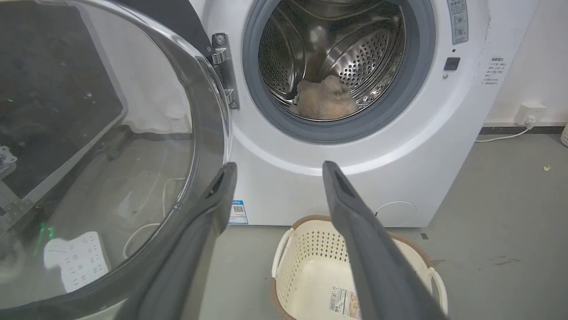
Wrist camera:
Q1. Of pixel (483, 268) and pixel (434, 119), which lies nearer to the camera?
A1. Pixel (434, 119) sits closer.

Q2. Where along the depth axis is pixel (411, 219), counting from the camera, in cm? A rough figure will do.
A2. The depth is 61 cm.

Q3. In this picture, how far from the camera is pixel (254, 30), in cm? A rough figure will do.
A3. The depth is 37 cm.

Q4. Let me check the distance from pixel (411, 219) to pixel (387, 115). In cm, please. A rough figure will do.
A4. About 34 cm apart.

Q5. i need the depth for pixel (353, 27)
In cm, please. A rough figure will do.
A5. 66 cm from the camera.

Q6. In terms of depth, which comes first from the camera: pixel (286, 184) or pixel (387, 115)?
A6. Pixel (387, 115) is closest.

